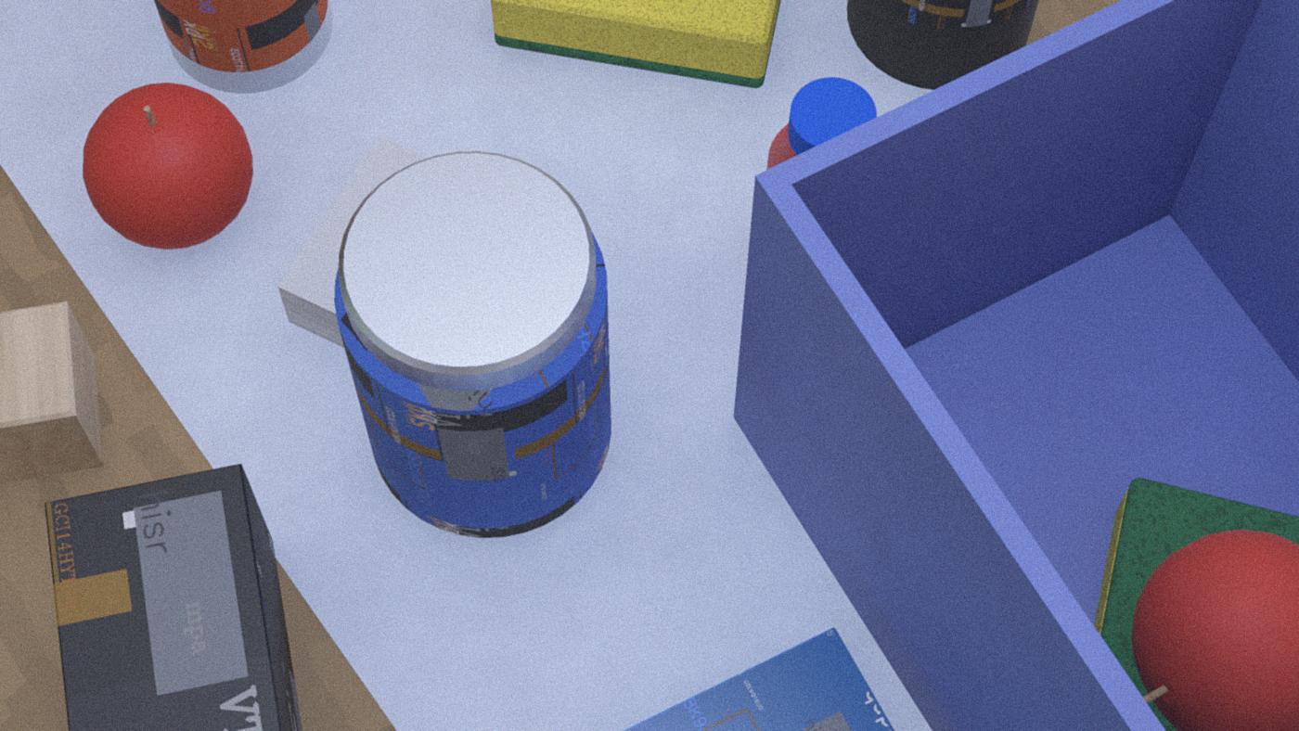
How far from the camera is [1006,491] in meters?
0.779

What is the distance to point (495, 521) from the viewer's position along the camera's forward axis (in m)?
0.754

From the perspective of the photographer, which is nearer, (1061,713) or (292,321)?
(1061,713)

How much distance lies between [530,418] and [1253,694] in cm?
24.0

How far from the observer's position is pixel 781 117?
85.6cm

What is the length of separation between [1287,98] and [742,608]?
257 mm

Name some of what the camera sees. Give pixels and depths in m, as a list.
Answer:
- jar (478, 341): 0.661 m

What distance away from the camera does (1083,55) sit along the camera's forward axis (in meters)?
0.673

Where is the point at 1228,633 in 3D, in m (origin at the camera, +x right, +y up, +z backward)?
(0.177, -0.082, -0.651)

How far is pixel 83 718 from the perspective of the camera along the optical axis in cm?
67.1

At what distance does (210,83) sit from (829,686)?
0.351m

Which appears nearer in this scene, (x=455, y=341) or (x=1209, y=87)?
(x=455, y=341)

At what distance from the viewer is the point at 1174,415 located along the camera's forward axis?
794 millimetres

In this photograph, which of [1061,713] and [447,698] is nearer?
[1061,713]

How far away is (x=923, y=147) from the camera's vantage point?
26.33 inches

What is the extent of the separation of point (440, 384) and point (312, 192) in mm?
201

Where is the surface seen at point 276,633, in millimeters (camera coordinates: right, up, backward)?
(-125, -90, -714)

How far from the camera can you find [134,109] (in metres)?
0.788
